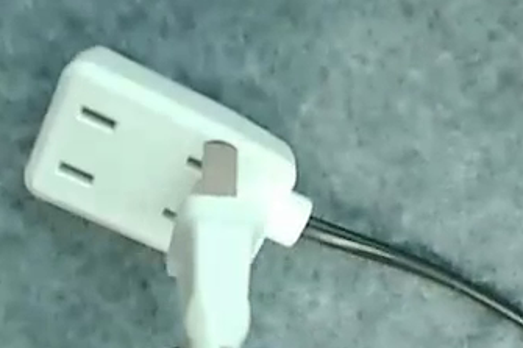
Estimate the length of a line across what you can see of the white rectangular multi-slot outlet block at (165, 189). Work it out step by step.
True size: about 3.1 cm
Edge pixels: (142, 242), (205, 99)
Size in the image = sqrt((205 - 142)^2 + (242 - 99)^2) = 156 px
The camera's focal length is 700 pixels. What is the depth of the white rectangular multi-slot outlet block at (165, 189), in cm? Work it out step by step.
Distance = focal length * true size / size in the image = 700 * 3.1 / 156 = 13.9 cm
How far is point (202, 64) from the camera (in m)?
0.146
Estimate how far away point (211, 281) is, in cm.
12.5
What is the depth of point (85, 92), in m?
0.131
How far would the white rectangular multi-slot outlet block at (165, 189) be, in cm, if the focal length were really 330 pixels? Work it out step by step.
Distance = focal length * true size / size in the image = 330 * 3.1 / 156 = 6.6 cm
